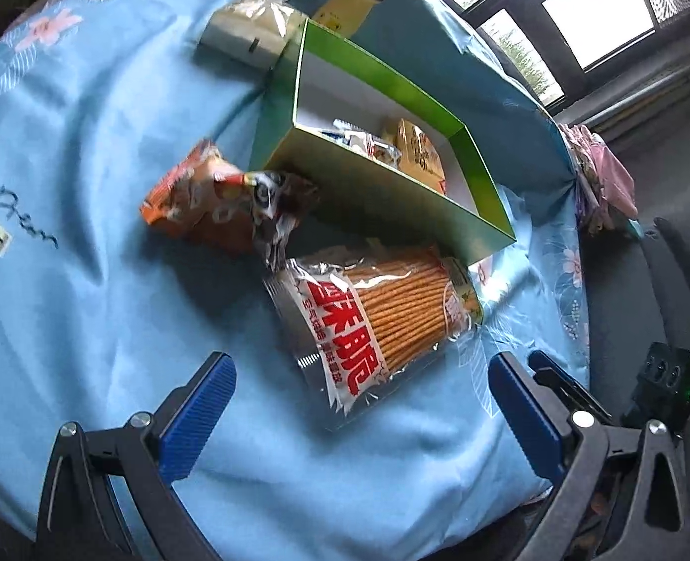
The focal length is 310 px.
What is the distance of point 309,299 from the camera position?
16.3 centimetres

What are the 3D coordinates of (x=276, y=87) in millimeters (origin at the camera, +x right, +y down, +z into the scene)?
(-58, -156, 208)

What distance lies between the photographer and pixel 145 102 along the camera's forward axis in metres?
0.16

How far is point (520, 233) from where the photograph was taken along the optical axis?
0.54m

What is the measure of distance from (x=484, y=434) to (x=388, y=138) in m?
0.33

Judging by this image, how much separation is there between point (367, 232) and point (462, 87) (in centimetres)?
46.4

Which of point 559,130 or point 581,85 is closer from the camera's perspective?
point 559,130

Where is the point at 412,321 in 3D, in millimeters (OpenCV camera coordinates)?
(44, 28, 197)

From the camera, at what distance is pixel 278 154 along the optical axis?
0.540ft

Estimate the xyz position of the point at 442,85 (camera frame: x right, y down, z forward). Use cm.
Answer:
(18.2, -37.5, 47.8)

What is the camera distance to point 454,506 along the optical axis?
0.18 metres

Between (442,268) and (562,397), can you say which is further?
(442,268)

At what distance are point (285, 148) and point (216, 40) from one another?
0.20m

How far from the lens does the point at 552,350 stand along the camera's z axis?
455 mm

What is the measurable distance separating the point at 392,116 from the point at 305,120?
0.14 meters

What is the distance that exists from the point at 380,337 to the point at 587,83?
1.67 m

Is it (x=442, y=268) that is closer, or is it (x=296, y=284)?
(x=296, y=284)

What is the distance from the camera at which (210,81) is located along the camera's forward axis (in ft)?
0.69

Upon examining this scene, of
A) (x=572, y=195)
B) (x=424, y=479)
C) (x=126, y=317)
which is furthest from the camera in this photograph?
(x=572, y=195)

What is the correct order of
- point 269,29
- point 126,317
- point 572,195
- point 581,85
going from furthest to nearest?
1. point 581,85
2. point 572,195
3. point 269,29
4. point 126,317

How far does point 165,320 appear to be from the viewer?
0.14 metres

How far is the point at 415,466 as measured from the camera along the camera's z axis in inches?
7.15

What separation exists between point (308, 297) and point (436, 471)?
0.16 meters
